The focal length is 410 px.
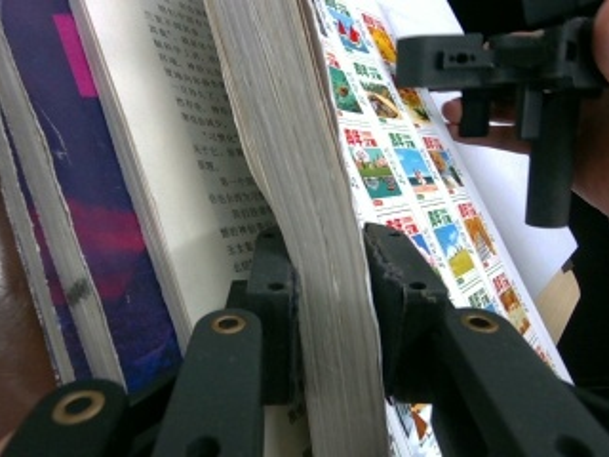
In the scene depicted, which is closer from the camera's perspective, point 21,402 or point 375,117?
point 21,402

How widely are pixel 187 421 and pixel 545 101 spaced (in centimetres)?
25.7

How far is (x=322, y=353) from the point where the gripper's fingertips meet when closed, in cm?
3.2

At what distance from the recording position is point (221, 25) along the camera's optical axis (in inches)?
3.52

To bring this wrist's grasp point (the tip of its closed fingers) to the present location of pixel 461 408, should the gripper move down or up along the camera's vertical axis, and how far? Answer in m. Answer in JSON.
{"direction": "down", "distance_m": 0.022}

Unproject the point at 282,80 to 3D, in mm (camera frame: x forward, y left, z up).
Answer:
(87, 5, 31)

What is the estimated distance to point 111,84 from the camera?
8.9cm

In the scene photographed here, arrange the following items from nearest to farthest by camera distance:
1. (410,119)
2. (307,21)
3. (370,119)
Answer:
1. (307,21)
2. (370,119)
3. (410,119)

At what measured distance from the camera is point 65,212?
0.287 feet

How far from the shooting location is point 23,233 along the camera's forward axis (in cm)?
9.2

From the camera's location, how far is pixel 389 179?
0.179 metres

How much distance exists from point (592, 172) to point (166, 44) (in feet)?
0.839

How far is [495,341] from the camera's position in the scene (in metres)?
0.066

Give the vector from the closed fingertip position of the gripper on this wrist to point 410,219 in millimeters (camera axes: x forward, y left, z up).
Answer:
(68, -38, 10)

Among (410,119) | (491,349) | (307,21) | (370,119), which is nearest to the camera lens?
(491,349)

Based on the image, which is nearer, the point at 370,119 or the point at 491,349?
the point at 491,349

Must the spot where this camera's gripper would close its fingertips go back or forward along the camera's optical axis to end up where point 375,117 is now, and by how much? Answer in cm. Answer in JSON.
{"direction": "forward", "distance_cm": 7.9}

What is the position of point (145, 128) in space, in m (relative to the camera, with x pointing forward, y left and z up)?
(0.089, 0.035, 0.022)

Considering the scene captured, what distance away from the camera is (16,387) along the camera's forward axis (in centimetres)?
8.3

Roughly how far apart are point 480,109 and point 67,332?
0.253 meters

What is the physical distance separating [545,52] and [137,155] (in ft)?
0.620

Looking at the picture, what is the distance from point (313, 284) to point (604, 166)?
23.8cm

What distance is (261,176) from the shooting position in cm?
9.0

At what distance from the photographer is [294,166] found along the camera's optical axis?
0.088 metres

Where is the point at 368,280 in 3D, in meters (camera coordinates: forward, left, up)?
(0.084, -0.013, -0.011)

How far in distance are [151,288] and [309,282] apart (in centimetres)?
3.6

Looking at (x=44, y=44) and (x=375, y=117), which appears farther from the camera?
(x=375, y=117)
